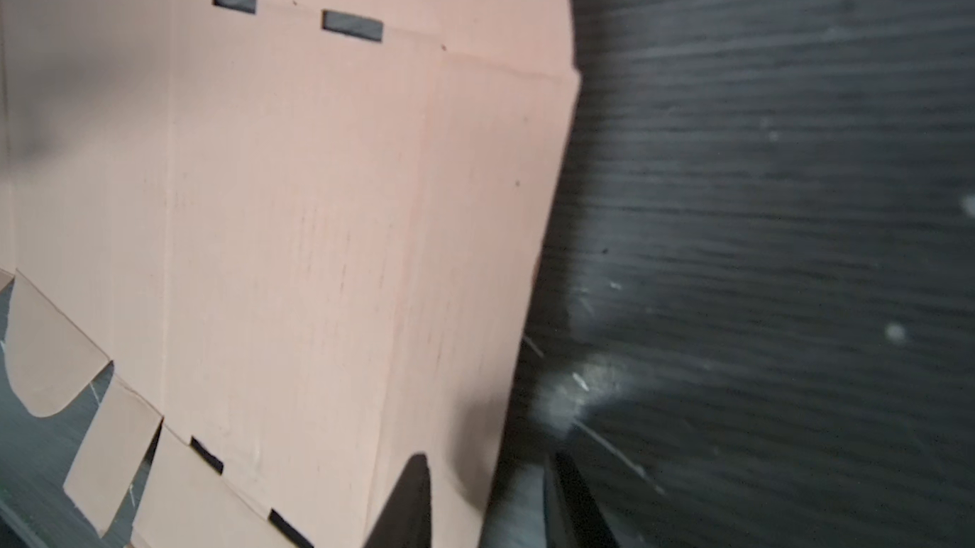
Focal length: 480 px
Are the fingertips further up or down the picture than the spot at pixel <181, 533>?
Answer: The fingertips are further up in the picture.
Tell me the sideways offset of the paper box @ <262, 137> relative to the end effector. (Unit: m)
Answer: 0.058 m left, approximately.
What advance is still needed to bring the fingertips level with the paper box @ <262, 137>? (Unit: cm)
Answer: About 5.8 cm along the axis.
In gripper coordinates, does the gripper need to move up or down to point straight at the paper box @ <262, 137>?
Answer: Shift up.
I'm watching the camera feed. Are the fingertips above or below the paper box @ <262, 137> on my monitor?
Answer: The fingertips appear below the paper box @ <262, 137> in the image.
